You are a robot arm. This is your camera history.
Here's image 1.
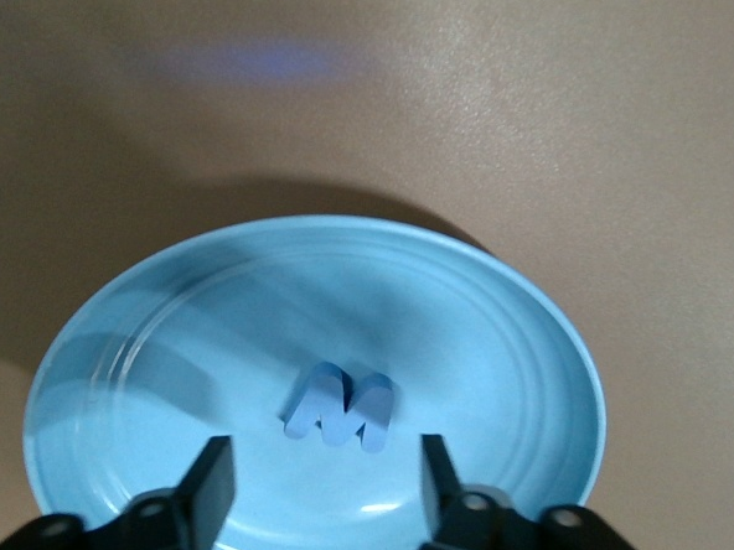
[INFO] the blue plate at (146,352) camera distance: 159 mm.
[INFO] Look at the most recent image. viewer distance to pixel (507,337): 167 mm.
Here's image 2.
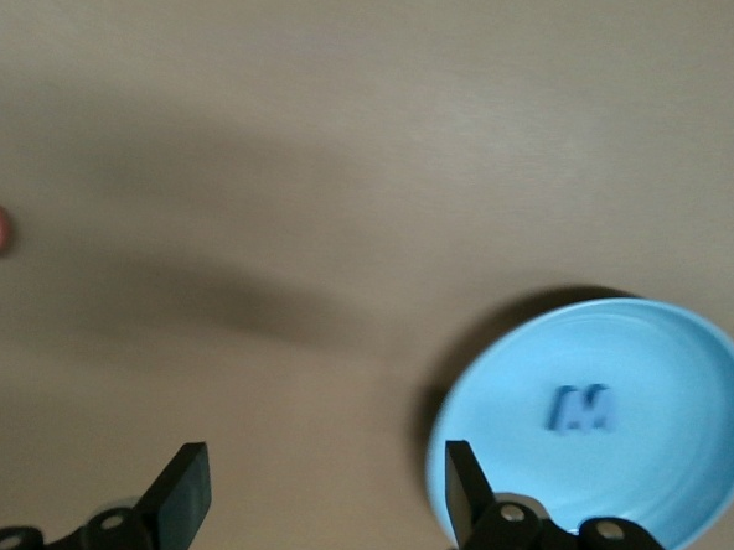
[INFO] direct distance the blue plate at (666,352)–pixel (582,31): 189 mm.
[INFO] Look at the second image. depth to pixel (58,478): 289 mm.
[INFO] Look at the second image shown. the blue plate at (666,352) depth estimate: 288 mm.
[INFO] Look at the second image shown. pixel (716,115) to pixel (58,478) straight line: 432 mm.
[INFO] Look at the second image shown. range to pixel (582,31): 240 mm.
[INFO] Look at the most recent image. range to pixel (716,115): 257 mm.
